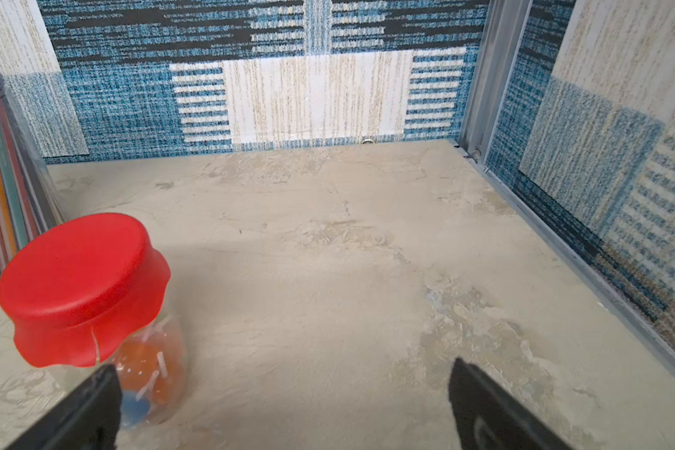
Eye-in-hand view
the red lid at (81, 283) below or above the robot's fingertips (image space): above
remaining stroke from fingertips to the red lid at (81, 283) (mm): 56
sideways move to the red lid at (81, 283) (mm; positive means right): -93
